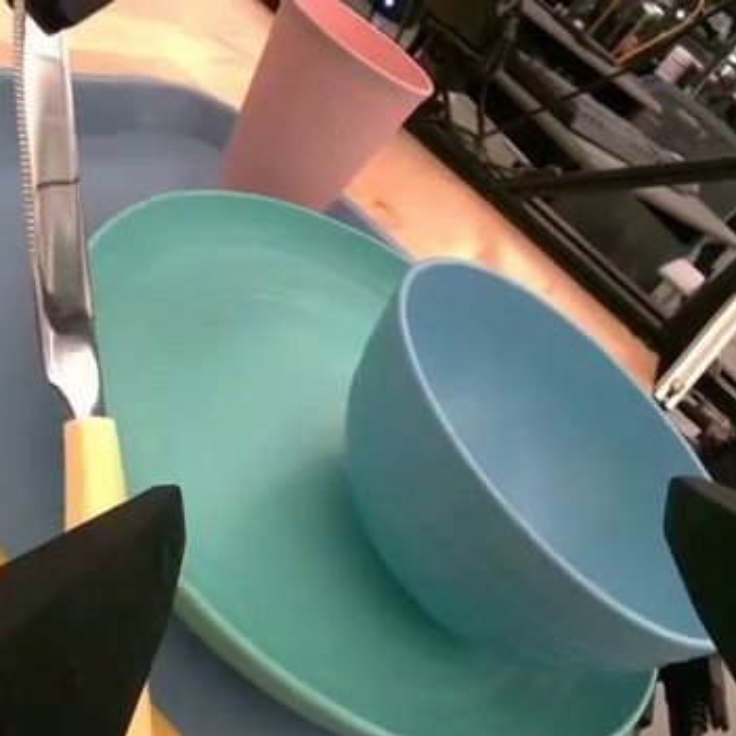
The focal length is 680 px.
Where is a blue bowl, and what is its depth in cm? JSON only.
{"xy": [516, 453], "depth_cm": 28.9}
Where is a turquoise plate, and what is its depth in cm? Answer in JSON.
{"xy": [242, 284], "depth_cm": 30.3}
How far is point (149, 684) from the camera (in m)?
0.169
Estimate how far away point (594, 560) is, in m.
0.264
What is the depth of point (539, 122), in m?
0.851
